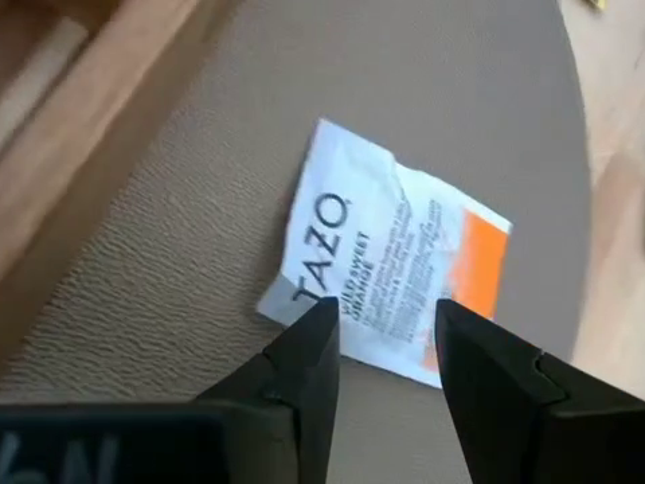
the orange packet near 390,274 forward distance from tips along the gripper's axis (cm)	2.5
